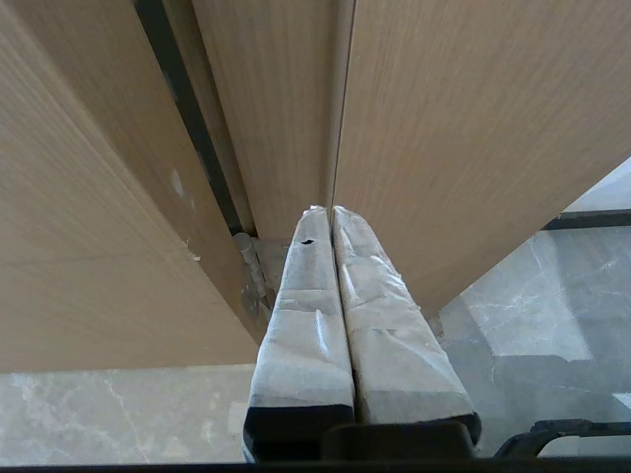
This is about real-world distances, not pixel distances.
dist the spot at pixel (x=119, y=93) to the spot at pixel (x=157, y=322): 25.8 cm
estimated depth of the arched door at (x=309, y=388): arched door not visible
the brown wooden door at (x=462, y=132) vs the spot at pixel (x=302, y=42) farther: the brown wooden door at (x=462, y=132)
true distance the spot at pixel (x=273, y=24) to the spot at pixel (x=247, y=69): 2.8 cm
